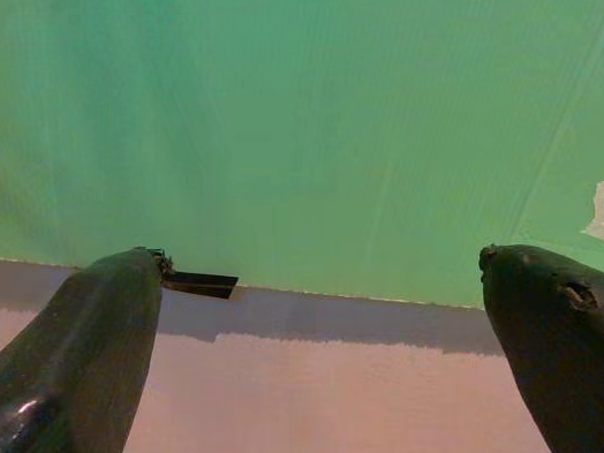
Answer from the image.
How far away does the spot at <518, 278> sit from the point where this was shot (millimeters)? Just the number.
88
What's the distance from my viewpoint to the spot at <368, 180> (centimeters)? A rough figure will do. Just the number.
24
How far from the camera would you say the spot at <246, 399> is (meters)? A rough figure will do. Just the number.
0.33
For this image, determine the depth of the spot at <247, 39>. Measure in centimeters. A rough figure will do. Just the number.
20
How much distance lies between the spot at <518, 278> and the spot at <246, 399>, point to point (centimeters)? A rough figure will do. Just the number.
28
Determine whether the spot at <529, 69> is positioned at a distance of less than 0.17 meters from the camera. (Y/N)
N.
